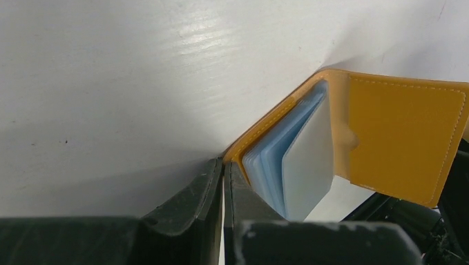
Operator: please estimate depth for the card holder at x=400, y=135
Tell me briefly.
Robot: 16.7 cm.
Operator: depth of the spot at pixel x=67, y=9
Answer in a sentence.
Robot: It's about 8.3 cm away.
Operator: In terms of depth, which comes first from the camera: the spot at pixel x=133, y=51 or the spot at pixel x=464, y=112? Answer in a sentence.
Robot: The spot at pixel x=133, y=51 is in front.
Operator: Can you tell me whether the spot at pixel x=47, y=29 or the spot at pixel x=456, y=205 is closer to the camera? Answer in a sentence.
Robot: The spot at pixel x=47, y=29 is the nearer one.
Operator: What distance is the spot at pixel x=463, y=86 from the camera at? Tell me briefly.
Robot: Maybe 14.0 cm.
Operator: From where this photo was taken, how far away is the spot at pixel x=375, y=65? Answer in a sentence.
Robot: The camera is 22.2 cm from the spot at pixel x=375, y=65.
